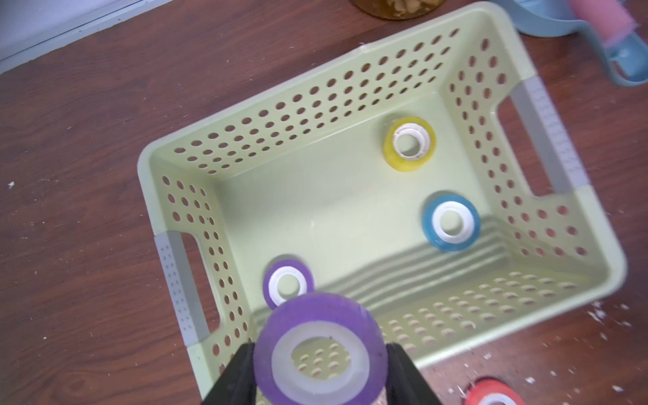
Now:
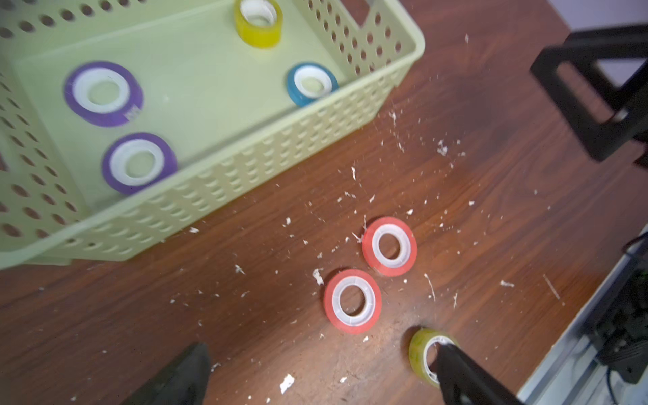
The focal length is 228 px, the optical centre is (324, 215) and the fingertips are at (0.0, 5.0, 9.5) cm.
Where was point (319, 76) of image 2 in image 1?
[461, 211]
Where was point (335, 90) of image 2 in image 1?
[478, 237]
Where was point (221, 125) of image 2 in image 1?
[354, 255]
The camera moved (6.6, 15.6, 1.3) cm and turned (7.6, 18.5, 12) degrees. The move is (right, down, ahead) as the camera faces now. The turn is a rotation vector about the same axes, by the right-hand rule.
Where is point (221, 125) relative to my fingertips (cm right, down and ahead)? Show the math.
Same point in image 1: (354, 255)
Lens distortion: small
With the camera's turn undone = (354, 255) rotated by (-7.6, -18.5, -12) degrees = (291, 288)
Shift in y = 288 - 125 = 163 px
Pixels from centre = 288 - 215 = 73 px
Depth = (focal length · move down - pixels from centre · move ahead) / shift = (228 · 15.6 - 73 · 1.3) / 163 = (3556.8 - 94.9) / 163 = 3461.9 / 163 = 21.2 cm
Right of the camera ≈ -9.6 cm
Down from the camera ≈ -7.9 cm
From the fingertips = (right, down, depth) - fingertips = (-9.6, -7.9, 21.2) - (0.0, 5.0, 9.5) = (-9.6, -12.9, 11.7) cm
If I closed now, would that point be between the fingertips? no
